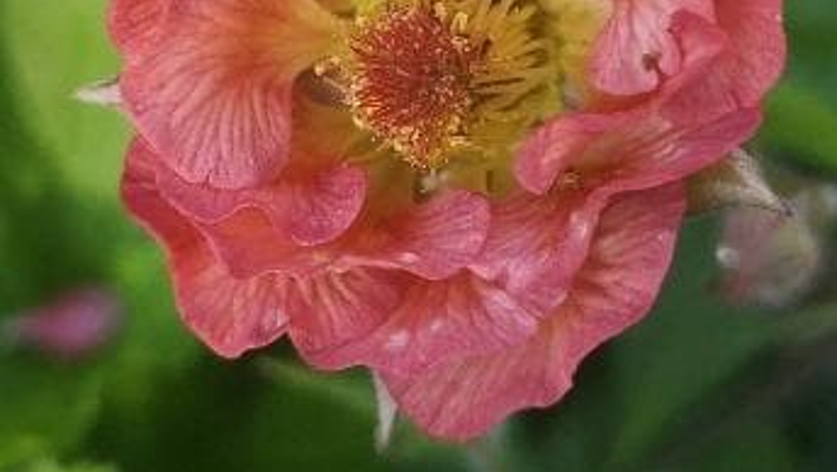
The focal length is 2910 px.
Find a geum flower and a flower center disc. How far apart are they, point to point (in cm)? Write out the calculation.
Geum flower: pixel (441, 57), depth ≈ 17.5 cm
Flower center disc: pixel (451, 69), depth ≈ 17.5 cm
Gap in the image plane ≈ 0.1 cm
Depth gap = 17.5 − 17.5 = 0.0 cm
Total distance = √(gap in the image plane² + depth gap²) = √(0.1² + 0.0²) = 0.1 cm
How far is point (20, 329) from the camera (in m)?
0.232
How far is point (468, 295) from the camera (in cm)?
16.1
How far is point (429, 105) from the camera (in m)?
0.174
